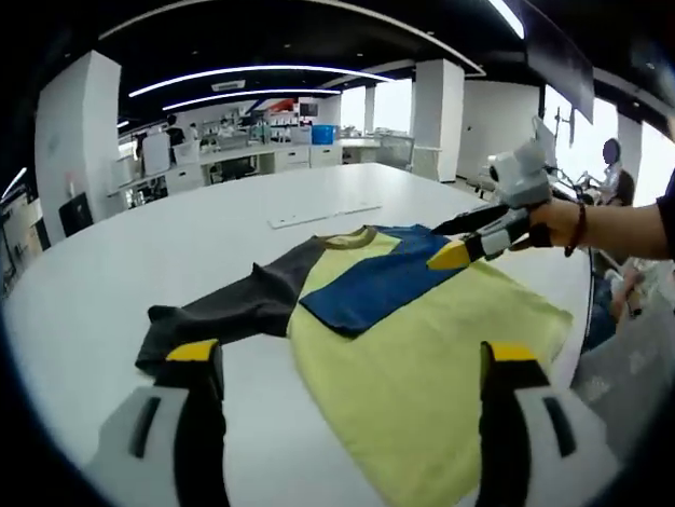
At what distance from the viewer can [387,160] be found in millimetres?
2685

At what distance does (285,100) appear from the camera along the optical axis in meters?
5.62

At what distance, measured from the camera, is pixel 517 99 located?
271.8 cm

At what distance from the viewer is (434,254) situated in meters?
0.39

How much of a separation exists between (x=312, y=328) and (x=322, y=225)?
28.9 centimetres

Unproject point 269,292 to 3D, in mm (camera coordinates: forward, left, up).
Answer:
(304, 96, -55)

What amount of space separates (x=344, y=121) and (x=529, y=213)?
760.0cm

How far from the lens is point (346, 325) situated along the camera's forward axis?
25.6cm

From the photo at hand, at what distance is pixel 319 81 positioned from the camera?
5623 mm

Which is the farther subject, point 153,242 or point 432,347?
point 153,242

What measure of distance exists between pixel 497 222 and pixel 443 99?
4471mm

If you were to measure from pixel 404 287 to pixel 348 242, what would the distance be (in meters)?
0.15

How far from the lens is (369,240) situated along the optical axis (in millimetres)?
432

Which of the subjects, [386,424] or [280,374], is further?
[280,374]

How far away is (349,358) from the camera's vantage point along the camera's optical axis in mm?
221

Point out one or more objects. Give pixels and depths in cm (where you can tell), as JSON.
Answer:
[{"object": "garment", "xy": [426, 341], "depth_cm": 23.4}, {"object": "large white table", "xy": [92, 287]}]

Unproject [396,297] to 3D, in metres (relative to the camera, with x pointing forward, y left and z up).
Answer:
(0.297, -0.079, -0.059)

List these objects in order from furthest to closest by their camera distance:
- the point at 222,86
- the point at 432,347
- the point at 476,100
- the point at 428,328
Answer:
the point at 222,86, the point at 476,100, the point at 428,328, the point at 432,347
